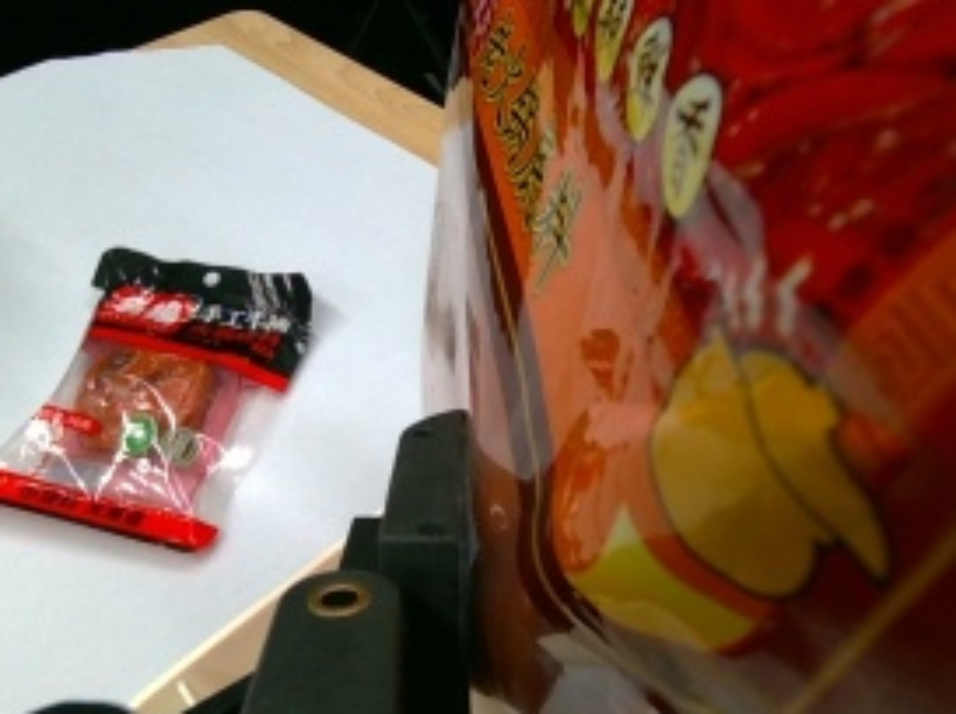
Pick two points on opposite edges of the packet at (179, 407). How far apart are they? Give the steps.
True size ≈ 9.2 cm
Edge pixels: (75, 357), (254, 444)
Size in pixels = √((254 − 75)² + (444 − 357)²) = 199 px
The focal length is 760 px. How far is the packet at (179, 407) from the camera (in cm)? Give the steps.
Depth = focal length × true size ÷ size in pixels = 760 × 9.2 ÷ 199 = 35.1 cm
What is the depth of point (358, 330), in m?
0.392
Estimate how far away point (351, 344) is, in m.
0.386
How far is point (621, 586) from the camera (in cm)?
6.1
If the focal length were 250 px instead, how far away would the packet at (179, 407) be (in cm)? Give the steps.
Depth = focal length × true size ÷ size in pixels = 250 × 9.2 ÷ 199 = 11.6 cm
